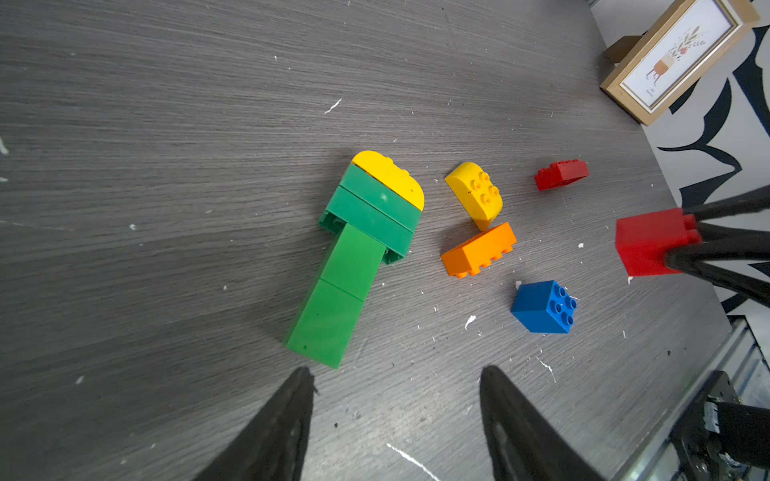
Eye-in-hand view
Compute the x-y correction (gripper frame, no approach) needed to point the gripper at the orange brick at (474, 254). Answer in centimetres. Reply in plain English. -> The sideways and vertical offset from the gripper's axis to the orange brick at (474, 254) is 6.7 centimetres to the right and 2.6 centimetres down.
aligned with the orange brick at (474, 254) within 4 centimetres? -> no
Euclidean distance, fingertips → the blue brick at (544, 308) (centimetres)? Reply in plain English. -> The fingertips are 19.1 centimetres from the blue brick at (544, 308).
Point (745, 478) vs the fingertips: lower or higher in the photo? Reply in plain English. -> In the photo, point (745, 478) appears lower than the fingertips.
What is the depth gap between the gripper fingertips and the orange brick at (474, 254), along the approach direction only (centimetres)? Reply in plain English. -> Looks like 12.4 centimetres.
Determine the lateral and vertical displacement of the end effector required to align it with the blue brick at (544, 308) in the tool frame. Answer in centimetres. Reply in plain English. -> To center the blue brick at (544, 308) on the tool axis, the gripper moves 13.2 centimetres to the right and 7.3 centimetres down.
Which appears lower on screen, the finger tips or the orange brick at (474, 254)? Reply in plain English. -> The finger tips are lower in the image.
